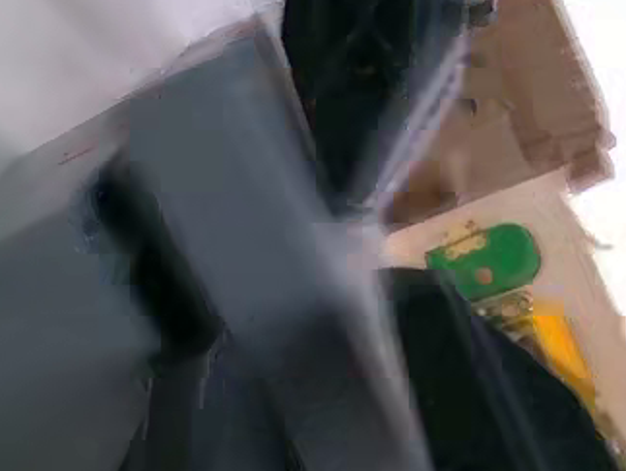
The depth of the lid slab at pixel [311, 237] is 3.7 inches.
The distance separating point [169, 442] and the lid slab at pixel [311, 237] is roughly 1.2 inches.
Between point [10, 156] and point [221, 285], the object deeper in the scene is point [10, 156].
In this image, the depth of point [419, 45] is roughly 4.4 inches.
The camera's distance to point [407, 10] comes out to 4.4 inches.
